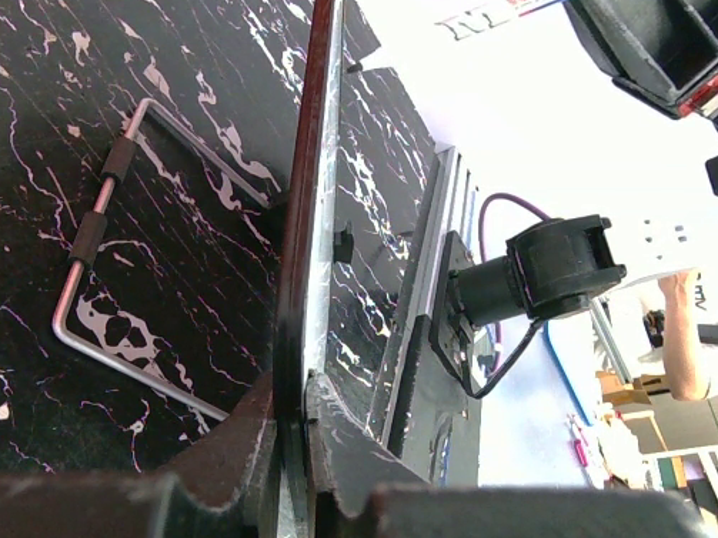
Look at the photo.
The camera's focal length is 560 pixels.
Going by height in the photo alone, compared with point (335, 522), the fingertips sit higher.
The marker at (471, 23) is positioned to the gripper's right.
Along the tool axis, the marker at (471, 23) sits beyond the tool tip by 15 centimetres.
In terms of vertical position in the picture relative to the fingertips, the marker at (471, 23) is further up.
